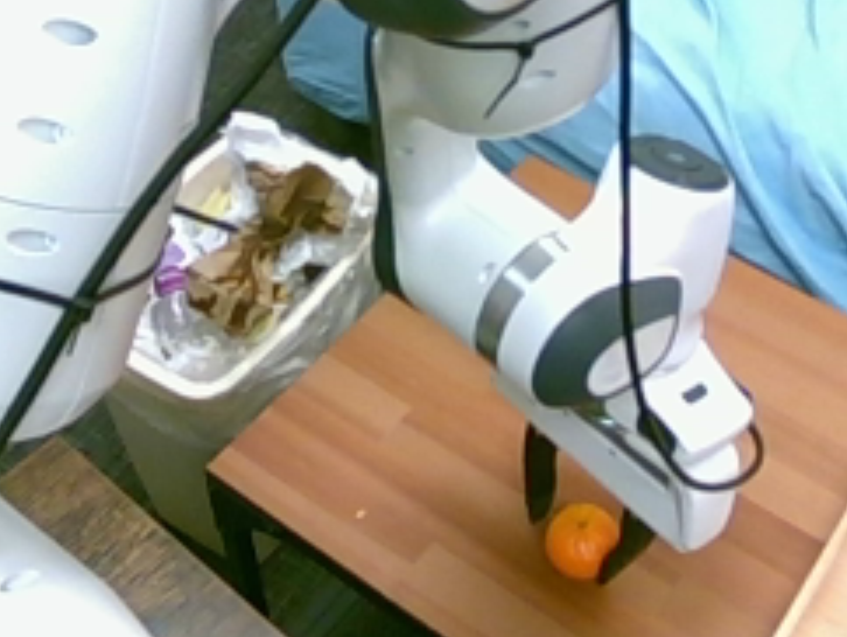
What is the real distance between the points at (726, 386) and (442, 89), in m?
0.352
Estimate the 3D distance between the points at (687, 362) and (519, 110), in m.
0.323
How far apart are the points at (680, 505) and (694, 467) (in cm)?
3.5
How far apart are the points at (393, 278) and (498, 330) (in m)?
0.083
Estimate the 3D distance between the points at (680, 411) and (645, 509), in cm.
9.2
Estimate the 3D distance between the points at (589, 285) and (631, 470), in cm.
20.5
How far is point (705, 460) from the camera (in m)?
0.872
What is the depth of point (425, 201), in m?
0.798
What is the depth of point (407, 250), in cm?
82.0
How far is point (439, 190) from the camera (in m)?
0.799
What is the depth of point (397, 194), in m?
0.799
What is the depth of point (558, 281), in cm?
76.9
